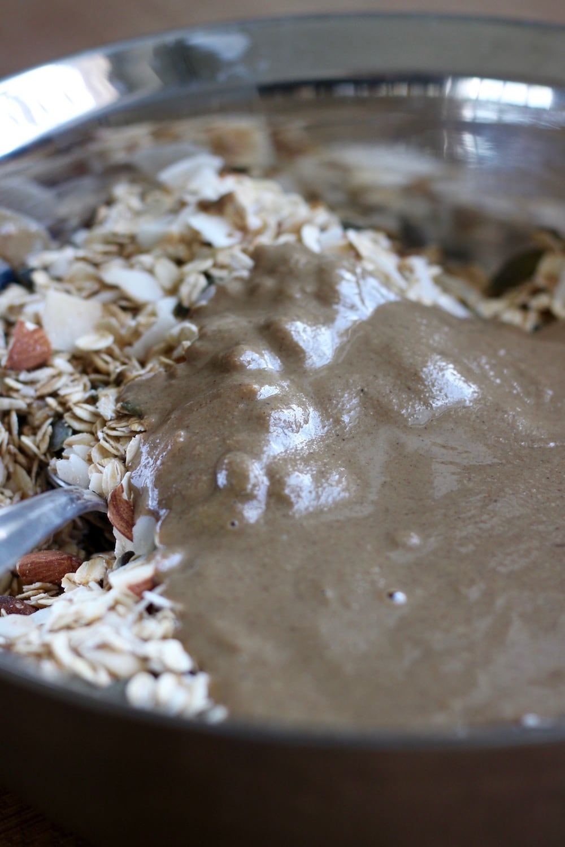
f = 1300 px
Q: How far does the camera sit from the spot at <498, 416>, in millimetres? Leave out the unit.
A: 408
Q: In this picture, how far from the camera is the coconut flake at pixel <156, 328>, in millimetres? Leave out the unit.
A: 438
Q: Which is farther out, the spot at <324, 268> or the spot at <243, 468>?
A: spot at <324, 268>
